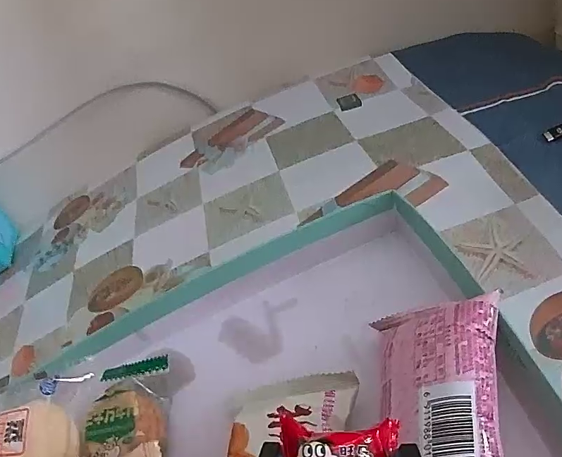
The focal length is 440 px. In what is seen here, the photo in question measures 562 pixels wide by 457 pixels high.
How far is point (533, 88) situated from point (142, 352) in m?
0.390

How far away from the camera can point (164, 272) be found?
0.309m

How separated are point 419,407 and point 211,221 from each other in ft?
0.752

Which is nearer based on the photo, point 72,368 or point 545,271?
point 545,271

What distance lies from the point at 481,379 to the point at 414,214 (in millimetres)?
110

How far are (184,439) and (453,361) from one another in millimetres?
145

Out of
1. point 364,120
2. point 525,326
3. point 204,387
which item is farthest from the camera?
point 364,120

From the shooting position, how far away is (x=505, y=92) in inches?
13.62

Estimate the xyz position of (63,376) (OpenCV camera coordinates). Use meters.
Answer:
(-0.147, 0.088, 0.249)

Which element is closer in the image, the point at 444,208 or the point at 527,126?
the point at 444,208

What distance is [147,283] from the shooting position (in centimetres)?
30.8

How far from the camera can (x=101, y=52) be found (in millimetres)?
398

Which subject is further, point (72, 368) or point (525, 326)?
point (72, 368)

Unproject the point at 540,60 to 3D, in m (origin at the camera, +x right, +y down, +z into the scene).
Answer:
(0.260, -0.198, 0.380)

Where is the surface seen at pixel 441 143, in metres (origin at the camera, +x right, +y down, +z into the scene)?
(0.118, -0.069, 0.311)

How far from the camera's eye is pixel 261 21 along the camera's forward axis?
1.385 ft

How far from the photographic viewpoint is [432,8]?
17.32 inches

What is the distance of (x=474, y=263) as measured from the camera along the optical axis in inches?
8.98

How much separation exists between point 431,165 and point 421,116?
2.79 inches

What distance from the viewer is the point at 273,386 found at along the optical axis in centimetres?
20.5

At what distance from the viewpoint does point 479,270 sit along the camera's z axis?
22.4 centimetres

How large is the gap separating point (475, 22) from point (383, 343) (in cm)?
45.6

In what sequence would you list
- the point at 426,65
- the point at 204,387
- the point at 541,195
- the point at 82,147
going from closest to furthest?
the point at 204,387 → the point at 541,195 → the point at 426,65 → the point at 82,147
